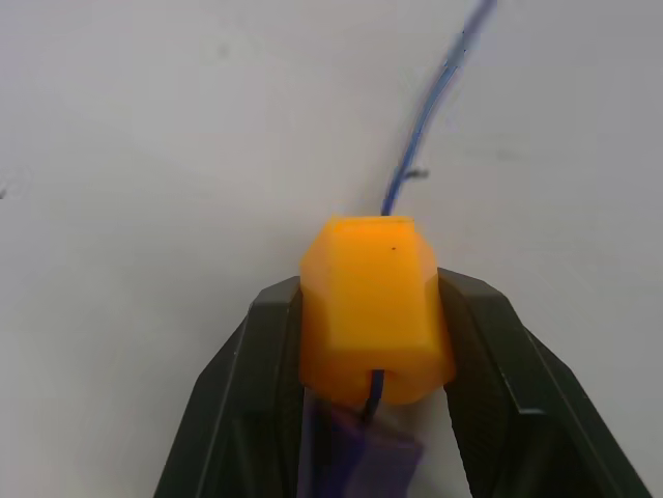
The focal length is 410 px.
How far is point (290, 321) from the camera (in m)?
0.074
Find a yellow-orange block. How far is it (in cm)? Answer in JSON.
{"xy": [371, 315], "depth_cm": 7.8}
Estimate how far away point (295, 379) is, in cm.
7.4
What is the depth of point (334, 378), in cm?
8.2
